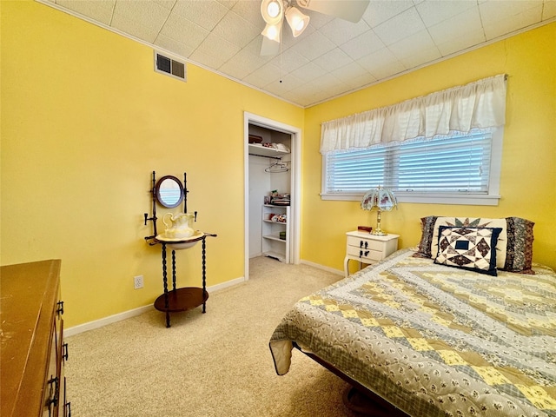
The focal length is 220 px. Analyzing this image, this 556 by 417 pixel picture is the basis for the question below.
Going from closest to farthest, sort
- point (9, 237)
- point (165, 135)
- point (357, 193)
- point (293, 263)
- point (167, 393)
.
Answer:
point (167, 393) < point (9, 237) < point (165, 135) < point (357, 193) < point (293, 263)

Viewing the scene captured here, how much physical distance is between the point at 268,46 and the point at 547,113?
2.27 meters

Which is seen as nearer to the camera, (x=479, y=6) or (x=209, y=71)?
(x=479, y=6)

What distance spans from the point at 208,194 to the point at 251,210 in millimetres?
1614

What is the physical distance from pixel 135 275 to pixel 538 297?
9.68ft

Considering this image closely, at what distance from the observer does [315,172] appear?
11.5ft

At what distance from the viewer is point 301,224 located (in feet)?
12.3

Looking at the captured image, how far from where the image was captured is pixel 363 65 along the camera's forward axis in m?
2.40

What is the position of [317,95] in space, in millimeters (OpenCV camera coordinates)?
(562, -1600, 3174)

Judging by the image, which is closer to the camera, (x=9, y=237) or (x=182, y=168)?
(x=9, y=237)

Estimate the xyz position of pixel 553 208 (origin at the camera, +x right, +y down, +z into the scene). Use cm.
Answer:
(220, 0, 178)

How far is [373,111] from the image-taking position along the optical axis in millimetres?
2760

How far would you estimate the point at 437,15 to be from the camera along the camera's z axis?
1699mm

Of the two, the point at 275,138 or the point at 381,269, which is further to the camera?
the point at 275,138

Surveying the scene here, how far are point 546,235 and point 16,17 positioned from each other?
4.33 metres

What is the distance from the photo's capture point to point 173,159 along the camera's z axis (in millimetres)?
2312

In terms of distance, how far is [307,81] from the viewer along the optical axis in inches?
108

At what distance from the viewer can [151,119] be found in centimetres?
216

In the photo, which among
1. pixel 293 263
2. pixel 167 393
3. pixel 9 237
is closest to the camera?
pixel 167 393

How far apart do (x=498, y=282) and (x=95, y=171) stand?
3.10 metres

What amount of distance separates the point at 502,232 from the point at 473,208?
433mm

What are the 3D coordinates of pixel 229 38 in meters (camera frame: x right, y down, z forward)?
(-0.43, -1.53, 2.01)

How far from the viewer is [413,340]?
879 millimetres
